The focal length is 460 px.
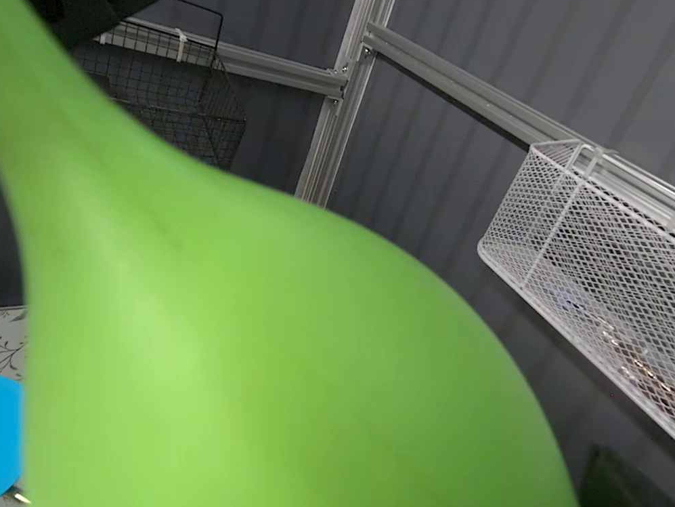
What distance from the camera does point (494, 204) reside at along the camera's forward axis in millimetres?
559

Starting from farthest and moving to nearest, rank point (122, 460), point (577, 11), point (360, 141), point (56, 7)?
point (360, 141), point (577, 11), point (56, 7), point (122, 460)

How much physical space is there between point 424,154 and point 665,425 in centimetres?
43.9

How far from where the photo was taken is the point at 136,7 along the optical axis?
0.131 metres

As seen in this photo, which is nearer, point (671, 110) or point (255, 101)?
point (671, 110)

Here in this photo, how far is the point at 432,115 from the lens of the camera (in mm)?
637

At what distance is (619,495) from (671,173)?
418 millimetres

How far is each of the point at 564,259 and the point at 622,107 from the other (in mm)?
187

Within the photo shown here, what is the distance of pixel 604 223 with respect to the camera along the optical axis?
0.327 meters

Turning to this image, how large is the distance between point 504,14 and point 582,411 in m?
0.440

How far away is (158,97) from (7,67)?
65.7 centimetres

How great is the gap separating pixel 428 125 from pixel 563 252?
0.338m

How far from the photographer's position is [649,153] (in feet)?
1.340

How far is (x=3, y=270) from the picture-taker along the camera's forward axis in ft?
2.252

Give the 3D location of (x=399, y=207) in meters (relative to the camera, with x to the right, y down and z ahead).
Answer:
(0.099, -0.069, 0.703)

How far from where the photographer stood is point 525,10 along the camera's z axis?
1.662 feet

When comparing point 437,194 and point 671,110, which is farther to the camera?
point 437,194

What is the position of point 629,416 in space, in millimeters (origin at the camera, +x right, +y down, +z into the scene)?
(288, 148, 441)

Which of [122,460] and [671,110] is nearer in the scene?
[122,460]

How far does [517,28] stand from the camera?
51.8cm

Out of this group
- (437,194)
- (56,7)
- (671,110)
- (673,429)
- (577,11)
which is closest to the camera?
(56,7)

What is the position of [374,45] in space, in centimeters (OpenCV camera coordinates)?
(6.0, -31.6, 70.7)

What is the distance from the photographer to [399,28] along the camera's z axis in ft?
2.245
